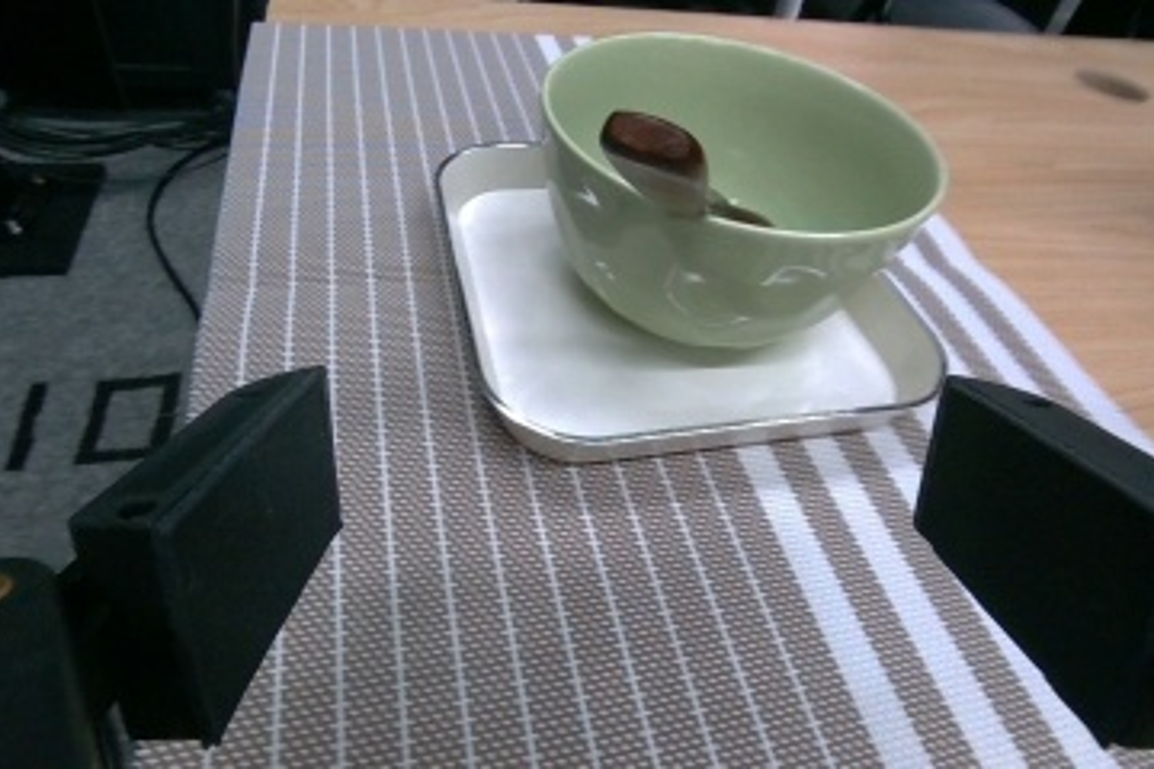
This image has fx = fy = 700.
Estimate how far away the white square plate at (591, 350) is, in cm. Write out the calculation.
True span ≈ 13.9 cm
Edges: (466, 303), (903, 409)
Apparent span = √((903 − 466)² + (409 − 303)²) = 450 px
Distance = focal length × true span ÷ apparent span = 700 × 13.9 ÷ 450 = 21.6 cm
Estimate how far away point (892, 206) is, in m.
0.218
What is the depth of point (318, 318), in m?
0.225
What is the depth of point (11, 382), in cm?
93.5
